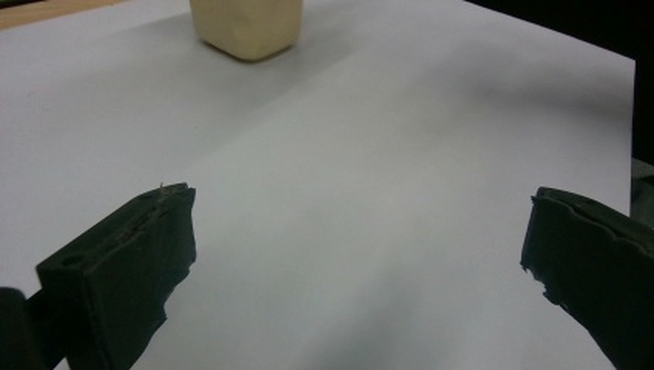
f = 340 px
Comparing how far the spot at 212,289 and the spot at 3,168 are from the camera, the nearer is the spot at 212,289.
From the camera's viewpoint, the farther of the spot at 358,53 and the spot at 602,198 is the spot at 358,53.
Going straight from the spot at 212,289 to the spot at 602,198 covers 27.5 cm.
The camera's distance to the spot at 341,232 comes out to 19.5 cm.
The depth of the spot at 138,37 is 31.5 cm.
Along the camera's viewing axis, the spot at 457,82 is 33.6 cm out.
